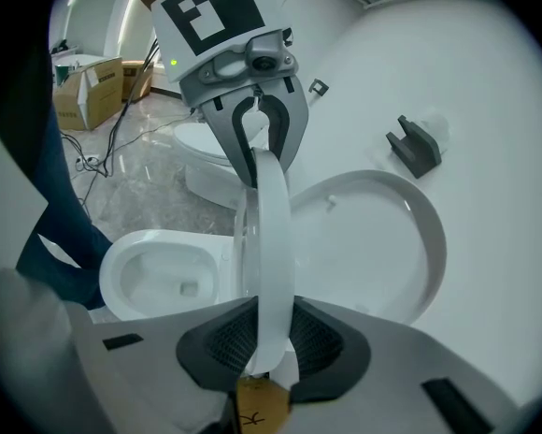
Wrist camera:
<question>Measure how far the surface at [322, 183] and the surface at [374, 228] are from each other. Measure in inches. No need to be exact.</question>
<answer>6 inches.</answer>
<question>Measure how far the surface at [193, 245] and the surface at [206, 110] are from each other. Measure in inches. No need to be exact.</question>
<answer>18 inches.</answer>
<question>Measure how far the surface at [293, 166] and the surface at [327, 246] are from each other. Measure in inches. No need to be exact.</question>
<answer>35 inches.</answer>
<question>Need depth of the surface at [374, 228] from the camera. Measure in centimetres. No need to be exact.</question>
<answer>24 centimetres.</answer>
